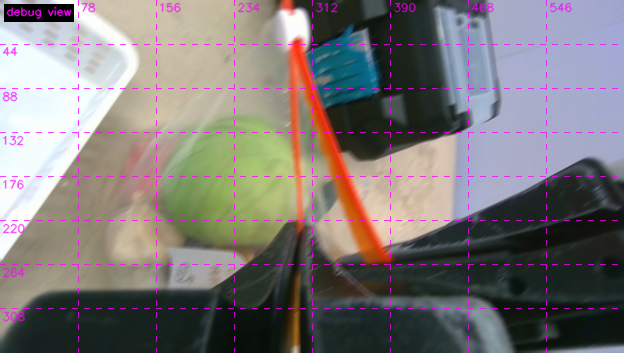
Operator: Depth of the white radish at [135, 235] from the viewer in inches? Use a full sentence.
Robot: The white radish at [135, 235] appears at a camera distance of 8.2in.
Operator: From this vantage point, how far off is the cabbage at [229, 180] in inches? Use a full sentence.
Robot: Relative to the camera, the cabbage at [229, 180] sits at a depth of 7.8in.
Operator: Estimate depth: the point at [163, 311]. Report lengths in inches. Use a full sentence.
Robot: Looking through the camera, the point at [163, 311] is about 1.2in away.
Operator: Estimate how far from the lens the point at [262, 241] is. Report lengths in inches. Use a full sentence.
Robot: The distance between the lens and the point at [262, 241] is 8.1in.
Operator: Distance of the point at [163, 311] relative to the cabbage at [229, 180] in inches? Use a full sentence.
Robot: The distance of the cabbage at [229, 180] from the point at [163, 311] is about 6.8in.
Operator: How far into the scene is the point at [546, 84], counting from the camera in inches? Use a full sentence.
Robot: The distance from the camera to the point at [546, 84] comes out to 29.6in.
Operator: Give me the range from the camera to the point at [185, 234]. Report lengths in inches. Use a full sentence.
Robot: The range from the camera to the point at [185, 234] is 8.3in.
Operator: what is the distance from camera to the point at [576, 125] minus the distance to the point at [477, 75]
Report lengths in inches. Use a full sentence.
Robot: The front-to-back separation from the point at [477, 75] back to the point at [576, 125] is 13.2in.
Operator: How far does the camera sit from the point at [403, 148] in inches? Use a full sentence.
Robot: In this image, the depth of the point at [403, 148] is roughly 15.0in.
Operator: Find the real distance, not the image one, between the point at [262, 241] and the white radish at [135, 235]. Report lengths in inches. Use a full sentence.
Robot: As the crow flies, the point at [262, 241] to the white radish at [135, 235] is 3.3in.
